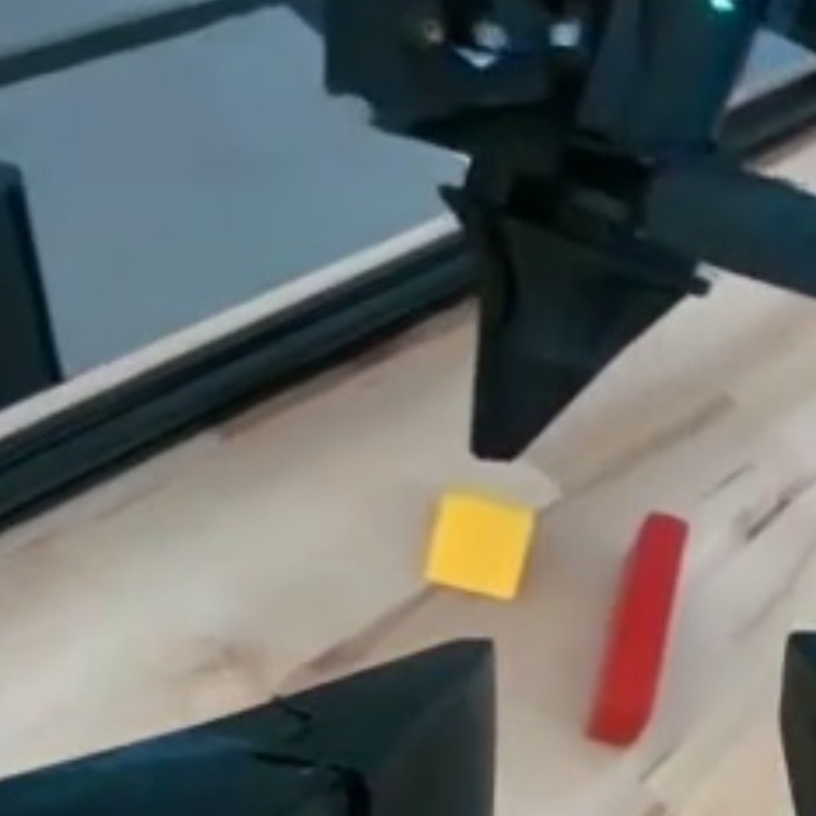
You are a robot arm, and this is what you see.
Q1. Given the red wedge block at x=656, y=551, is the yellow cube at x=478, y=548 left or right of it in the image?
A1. Left

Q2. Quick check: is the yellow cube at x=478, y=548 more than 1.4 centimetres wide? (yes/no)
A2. Yes

